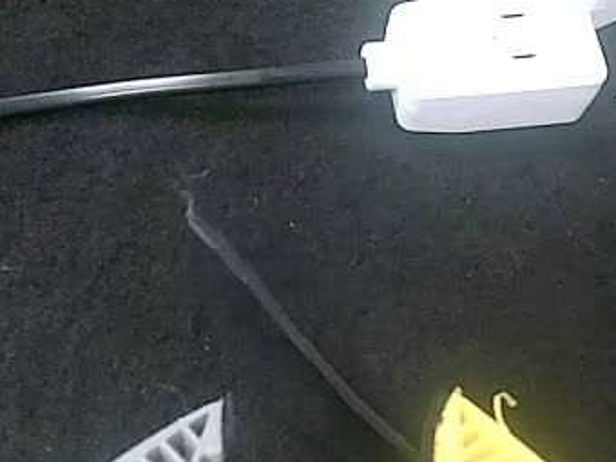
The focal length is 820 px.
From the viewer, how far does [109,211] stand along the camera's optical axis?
0.622 feet

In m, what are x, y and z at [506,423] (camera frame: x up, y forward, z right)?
(-0.042, 0.178, 0.043)

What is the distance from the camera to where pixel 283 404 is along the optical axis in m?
0.17

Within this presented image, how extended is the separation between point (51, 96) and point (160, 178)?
3.3 cm

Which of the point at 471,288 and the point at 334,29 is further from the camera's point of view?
the point at 334,29

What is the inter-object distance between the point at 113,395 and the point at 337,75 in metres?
0.10

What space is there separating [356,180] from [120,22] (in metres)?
0.07

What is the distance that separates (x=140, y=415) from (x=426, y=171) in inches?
3.55

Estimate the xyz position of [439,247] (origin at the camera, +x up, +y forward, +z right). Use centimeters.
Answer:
(-0.4, 19.5, 3.1)

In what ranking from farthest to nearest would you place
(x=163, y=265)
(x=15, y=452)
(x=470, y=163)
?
1. (x=470, y=163)
2. (x=163, y=265)
3. (x=15, y=452)

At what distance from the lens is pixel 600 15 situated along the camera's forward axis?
0.731 ft

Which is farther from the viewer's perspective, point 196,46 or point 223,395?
point 196,46

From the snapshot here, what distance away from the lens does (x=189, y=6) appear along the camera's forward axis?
0.22 metres

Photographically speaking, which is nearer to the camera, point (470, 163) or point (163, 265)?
point (163, 265)

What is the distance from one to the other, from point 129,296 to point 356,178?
0.06 m

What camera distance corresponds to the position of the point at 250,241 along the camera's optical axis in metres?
0.19

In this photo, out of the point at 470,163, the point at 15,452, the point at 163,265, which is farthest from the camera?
the point at 470,163

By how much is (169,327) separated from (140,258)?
18 millimetres

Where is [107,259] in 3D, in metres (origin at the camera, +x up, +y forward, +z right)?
(-0.007, 0.184, -0.045)

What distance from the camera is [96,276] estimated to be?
0.598 ft

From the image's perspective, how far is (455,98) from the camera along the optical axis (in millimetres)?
199

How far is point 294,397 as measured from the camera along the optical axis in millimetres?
175

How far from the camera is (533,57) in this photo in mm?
200
